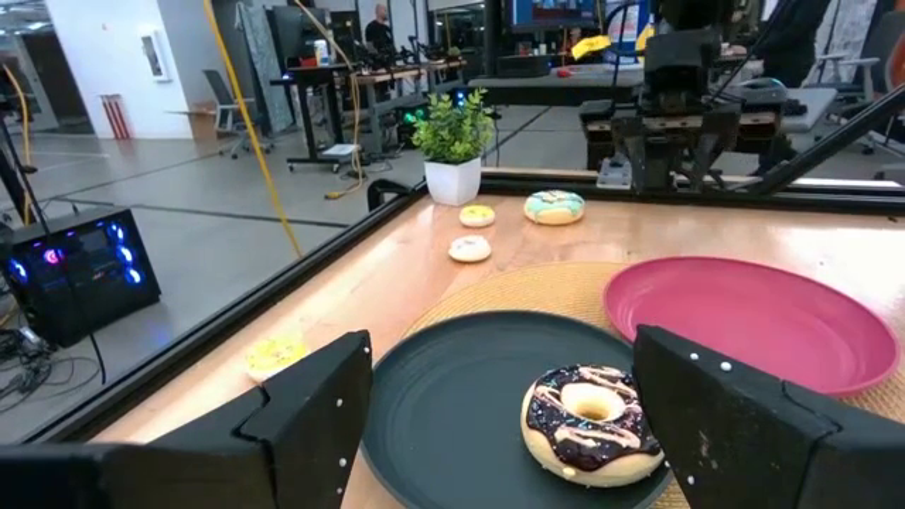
Vertical direction in the photo, the white donut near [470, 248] to the round black plate near [447, 454]: down.
Judged by distance to the camera, the white donut versus the round black plate near [447, 454] is farther.
Horizontal side of the round black plate near [447, 454] where the fingertips appear: right
